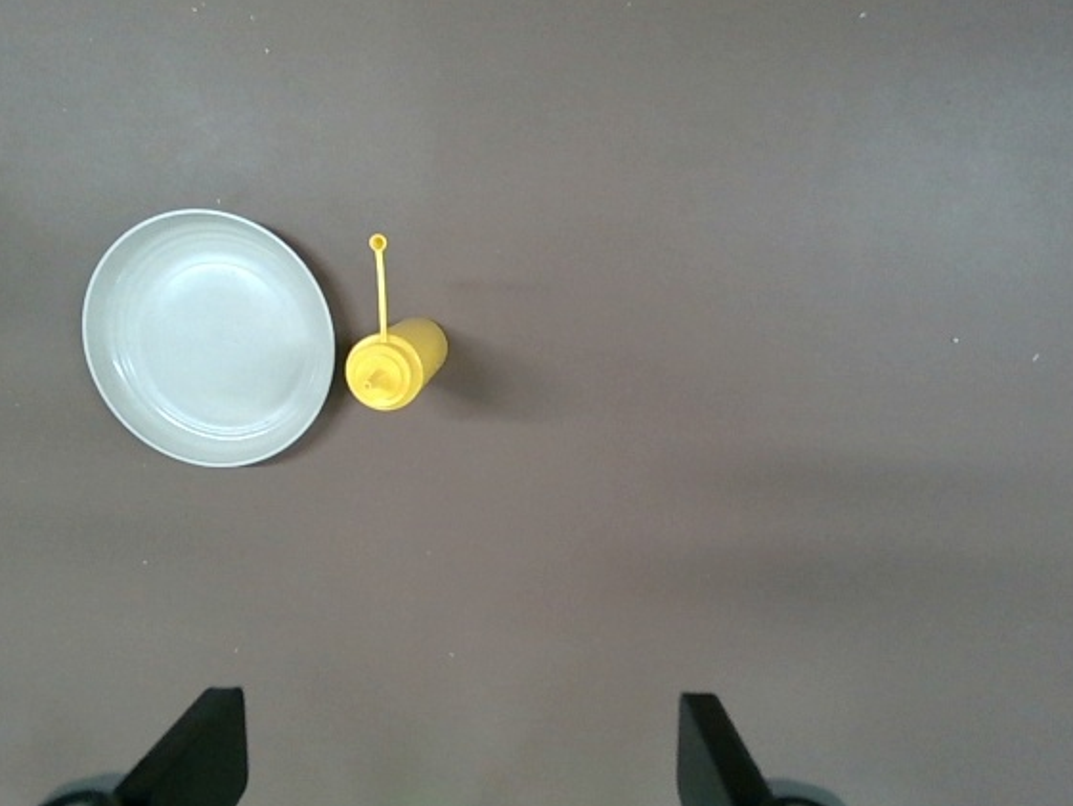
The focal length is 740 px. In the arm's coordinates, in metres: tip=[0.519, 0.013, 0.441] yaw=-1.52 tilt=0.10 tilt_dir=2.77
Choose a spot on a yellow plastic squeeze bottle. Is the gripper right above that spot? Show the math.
Yellow plastic squeeze bottle: at (394, 360)
Going straight down, the gripper lands at: (519, 402)
Offset right in the image ≈ -0.070 m
Offset up in the image ≈ 0.049 m
Image right, in the arm's axes = (cos(yaw), sin(yaw)) = (cos(-1.52), sin(-1.52)) = (0.051, -0.999)
Image up, in the arm's axes = (-sin(yaw), cos(yaw)) = (0.999, 0.051)
Move = offset right * image right + offset up * image up = -0.070 * (0.051, -0.999) + 0.049 * (0.999, 0.051) = (0.045, 0.072) m
Target = tip + move = (0.519, 0.013) + (0.045, 0.072) = (0.564, 0.085) m
Distance to move = sqrt(0.045^2 + 0.072^2) = 0.085 m
Lined up (within 0.02 m)? 0.085 >= 0.02, so no
